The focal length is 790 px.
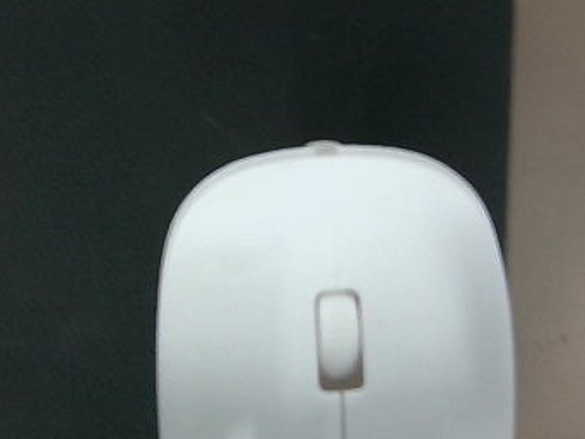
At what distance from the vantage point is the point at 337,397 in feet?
0.423

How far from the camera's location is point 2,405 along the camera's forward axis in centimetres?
20.6

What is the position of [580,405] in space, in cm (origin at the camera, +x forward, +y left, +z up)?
(23.1, -8.3, -5.3)

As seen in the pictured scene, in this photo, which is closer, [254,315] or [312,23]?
[254,315]

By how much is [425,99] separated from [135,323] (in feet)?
0.311

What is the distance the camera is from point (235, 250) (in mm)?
127

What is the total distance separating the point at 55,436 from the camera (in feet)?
0.688

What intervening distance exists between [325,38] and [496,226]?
0.069 meters

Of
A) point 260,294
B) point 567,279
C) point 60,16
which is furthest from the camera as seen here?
point 567,279

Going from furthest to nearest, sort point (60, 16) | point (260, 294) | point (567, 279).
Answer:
point (567, 279) → point (60, 16) → point (260, 294)

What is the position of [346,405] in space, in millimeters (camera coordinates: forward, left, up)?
(129, -9, -30)

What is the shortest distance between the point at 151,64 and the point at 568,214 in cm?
11.8

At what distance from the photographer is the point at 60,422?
209 millimetres

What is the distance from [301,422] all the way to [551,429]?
0.128 m

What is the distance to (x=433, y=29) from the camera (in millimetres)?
203

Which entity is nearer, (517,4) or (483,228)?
(483,228)

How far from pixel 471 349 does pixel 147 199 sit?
98 mm

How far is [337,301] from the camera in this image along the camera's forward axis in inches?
4.99

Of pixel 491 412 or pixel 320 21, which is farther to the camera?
pixel 320 21

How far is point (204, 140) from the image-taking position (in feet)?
0.653

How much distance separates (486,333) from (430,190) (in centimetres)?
2.6

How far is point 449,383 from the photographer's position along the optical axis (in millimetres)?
131

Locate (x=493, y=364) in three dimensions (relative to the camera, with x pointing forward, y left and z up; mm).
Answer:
(134, -33, -24)
